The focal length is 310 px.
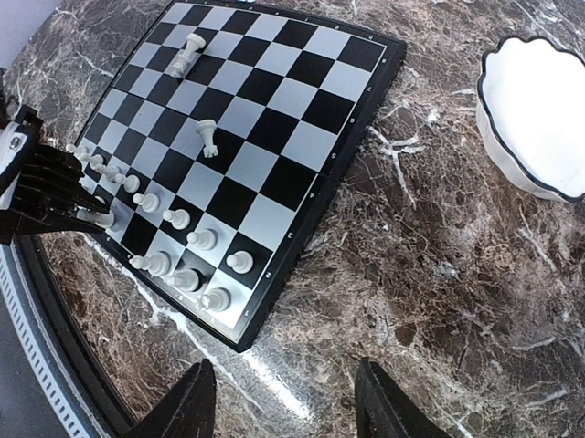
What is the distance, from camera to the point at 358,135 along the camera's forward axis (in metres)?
0.22

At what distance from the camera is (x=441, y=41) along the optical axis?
23.2cm

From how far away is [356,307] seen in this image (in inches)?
8.43

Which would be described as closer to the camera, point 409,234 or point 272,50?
point 409,234

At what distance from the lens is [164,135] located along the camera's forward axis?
25.9cm

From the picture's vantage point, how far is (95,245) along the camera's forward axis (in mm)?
279

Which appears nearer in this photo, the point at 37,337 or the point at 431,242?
the point at 431,242

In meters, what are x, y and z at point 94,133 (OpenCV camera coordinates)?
(-0.203, -0.092, 0.285)

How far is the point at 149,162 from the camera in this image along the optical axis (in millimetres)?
257

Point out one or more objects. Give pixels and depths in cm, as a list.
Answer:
- board (302, 68): 23.9 cm

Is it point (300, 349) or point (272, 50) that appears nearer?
point (300, 349)

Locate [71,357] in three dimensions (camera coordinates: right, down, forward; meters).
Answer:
(-0.231, 0.150, 0.265)

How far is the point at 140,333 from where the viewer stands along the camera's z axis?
25.0 cm

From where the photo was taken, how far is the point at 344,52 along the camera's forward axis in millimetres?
233

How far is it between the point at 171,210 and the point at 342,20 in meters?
0.24

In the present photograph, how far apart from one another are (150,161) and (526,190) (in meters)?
0.31

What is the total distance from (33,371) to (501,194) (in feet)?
1.75

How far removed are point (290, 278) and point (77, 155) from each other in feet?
0.83
